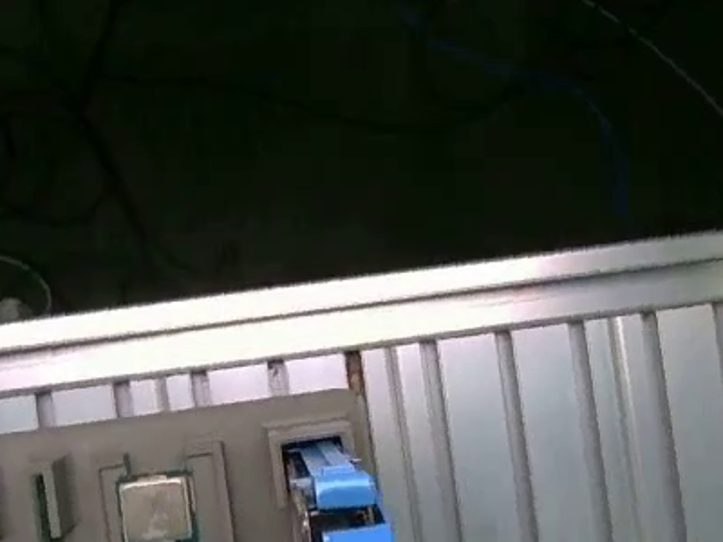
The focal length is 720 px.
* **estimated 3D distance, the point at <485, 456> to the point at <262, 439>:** 0.12 metres
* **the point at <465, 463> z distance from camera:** 0.37 metres
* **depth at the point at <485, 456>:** 0.37 metres
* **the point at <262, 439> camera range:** 0.35 metres
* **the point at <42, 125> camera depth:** 1.19 metres
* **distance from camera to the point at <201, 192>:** 1.20 metres
